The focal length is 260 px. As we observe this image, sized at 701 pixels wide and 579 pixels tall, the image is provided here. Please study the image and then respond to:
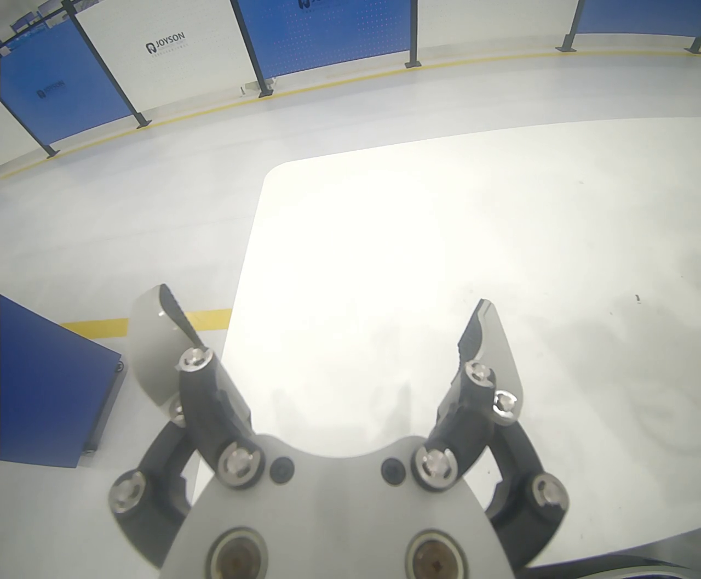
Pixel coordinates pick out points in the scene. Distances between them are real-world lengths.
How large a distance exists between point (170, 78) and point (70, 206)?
5.198 ft

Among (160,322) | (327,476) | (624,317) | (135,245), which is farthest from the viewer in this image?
(135,245)

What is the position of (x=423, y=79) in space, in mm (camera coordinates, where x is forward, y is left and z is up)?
(2236, -735, 1857)

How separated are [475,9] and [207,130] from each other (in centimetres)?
258.4

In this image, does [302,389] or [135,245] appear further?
[135,245]

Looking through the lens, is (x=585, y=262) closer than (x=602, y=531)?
No

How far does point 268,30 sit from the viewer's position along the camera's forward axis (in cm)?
219.5

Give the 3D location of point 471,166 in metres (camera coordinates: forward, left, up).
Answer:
(0.440, -0.224, 0.210)

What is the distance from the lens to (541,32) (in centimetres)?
209.5

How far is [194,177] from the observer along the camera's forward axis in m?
1.947

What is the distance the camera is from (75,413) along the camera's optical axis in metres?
0.926

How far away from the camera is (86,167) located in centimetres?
251.5

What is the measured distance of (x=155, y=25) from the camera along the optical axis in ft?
6.805

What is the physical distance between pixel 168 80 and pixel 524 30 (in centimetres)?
343.3

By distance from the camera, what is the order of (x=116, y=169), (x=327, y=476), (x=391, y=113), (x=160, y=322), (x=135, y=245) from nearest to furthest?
1. (x=327, y=476)
2. (x=160, y=322)
3. (x=135, y=245)
4. (x=391, y=113)
5. (x=116, y=169)

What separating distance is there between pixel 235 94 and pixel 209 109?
32.9 centimetres

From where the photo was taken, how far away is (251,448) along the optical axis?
0.216ft

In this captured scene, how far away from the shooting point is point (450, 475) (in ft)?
0.200

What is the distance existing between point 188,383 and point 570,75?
3.165 m

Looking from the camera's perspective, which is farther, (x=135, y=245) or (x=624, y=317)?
(x=135, y=245)

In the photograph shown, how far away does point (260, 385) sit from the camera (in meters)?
0.285

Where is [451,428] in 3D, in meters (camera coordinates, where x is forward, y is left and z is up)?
(0.073, -0.032, -0.039)

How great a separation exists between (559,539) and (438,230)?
337mm
